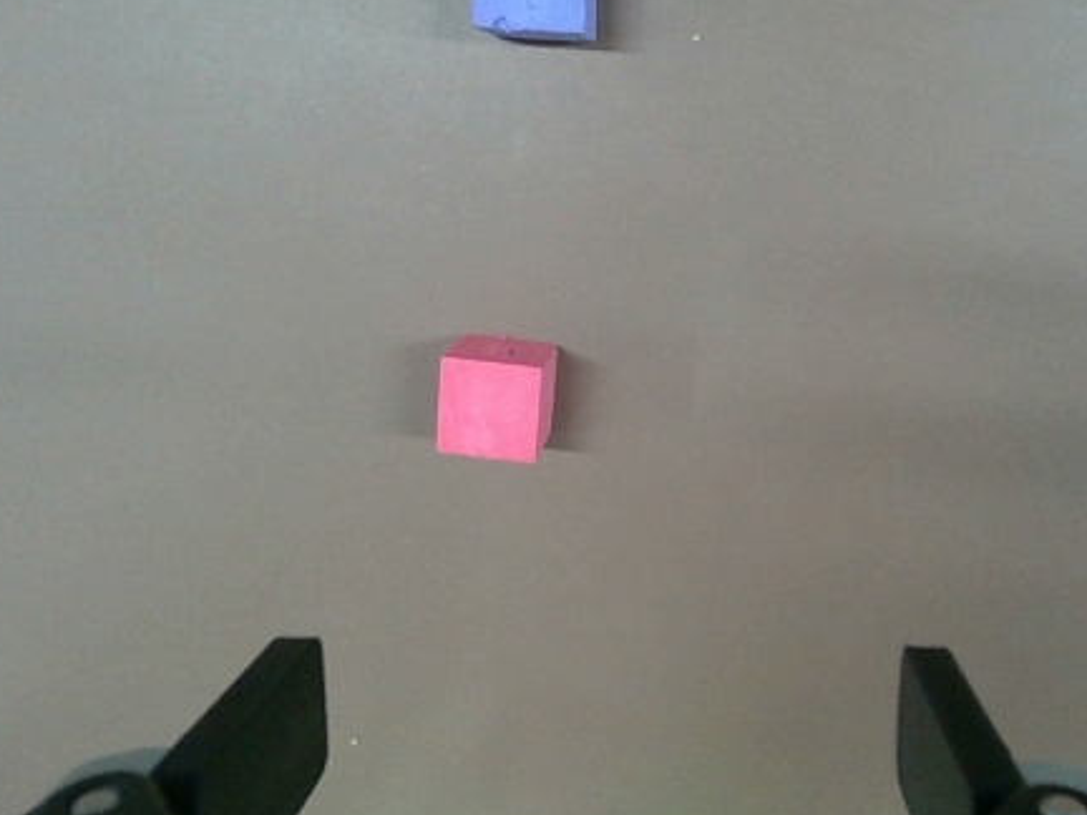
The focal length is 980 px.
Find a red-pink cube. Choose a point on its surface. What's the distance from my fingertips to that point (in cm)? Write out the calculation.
Where the fingertips would meet: at (613, 701), depth ≈ 16.4 cm
Red-pink cube: at (496, 383), depth ≈ 56.9 cm
Ahead = object depth - fingertip depth = 56.9 - 16.4 = 40.5 cm
Right of the fingertips ≈ -9.3 cm
Down from the fingertips ≈ -3.3 cm
Straight-line distance = sqrt(ahead^2 + right^2 + down^2) = sqrt(40.5^2 + (-9.3)^2 + (-3.3)^2) = 41.7 cm
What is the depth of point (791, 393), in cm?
62.5
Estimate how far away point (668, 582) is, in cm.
65.4
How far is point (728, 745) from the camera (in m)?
0.68
